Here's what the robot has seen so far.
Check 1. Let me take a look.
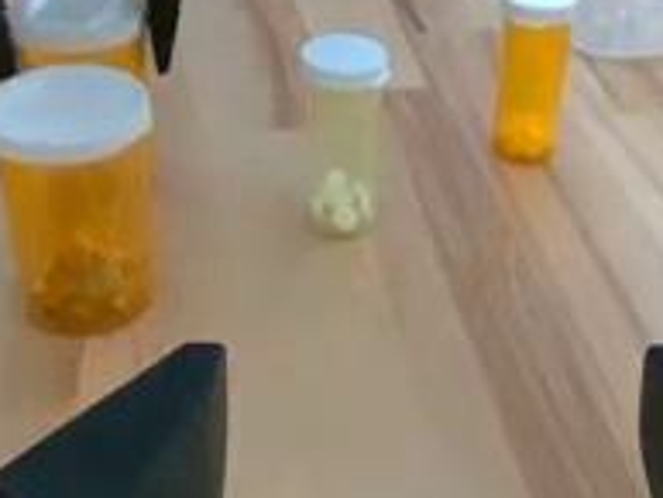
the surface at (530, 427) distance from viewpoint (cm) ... 30.1
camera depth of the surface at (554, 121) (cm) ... 40.7
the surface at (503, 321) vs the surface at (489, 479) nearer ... surface at (489, 479)
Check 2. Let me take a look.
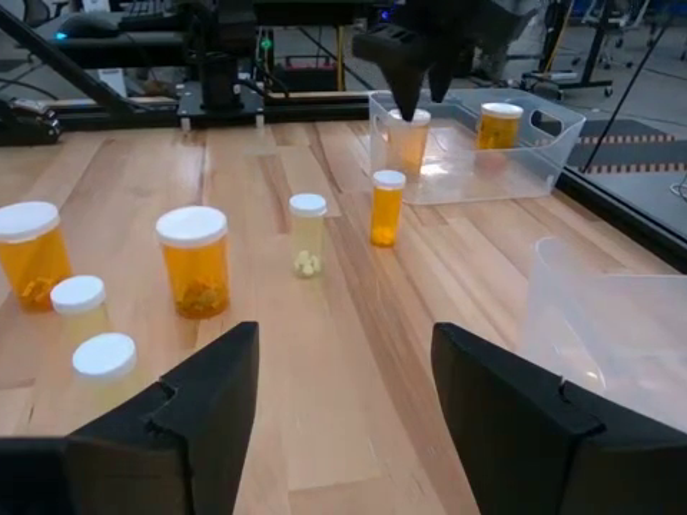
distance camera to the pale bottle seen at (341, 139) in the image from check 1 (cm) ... 35.1
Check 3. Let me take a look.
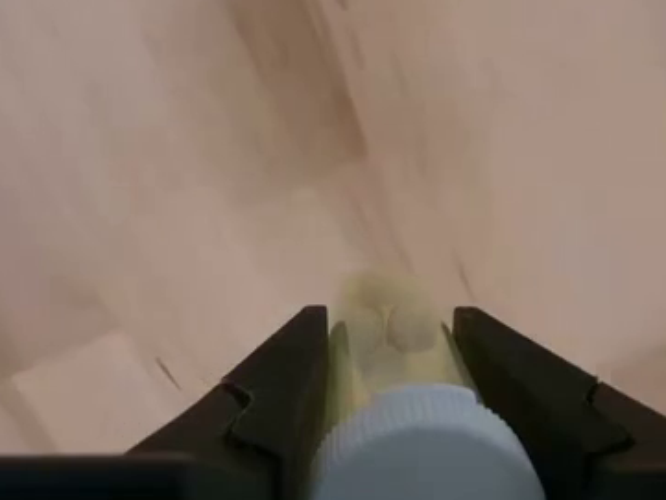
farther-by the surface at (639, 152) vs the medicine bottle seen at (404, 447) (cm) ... 11.9
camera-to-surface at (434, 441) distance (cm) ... 6.1
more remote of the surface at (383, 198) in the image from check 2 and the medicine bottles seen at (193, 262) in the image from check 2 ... surface at (383, 198) in the image from check 2
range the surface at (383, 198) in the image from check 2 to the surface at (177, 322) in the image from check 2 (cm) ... 19.1
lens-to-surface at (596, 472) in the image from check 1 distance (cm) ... 28.8
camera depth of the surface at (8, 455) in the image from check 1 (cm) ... 29.2
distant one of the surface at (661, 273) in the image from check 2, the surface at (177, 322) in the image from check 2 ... surface at (661, 273) in the image from check 2
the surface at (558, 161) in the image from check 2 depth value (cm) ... 49.9
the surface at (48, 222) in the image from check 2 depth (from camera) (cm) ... 29.2
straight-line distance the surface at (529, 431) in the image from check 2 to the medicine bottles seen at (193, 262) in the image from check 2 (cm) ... 25.6
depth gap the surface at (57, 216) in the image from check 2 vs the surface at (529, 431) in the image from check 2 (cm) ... 22.9
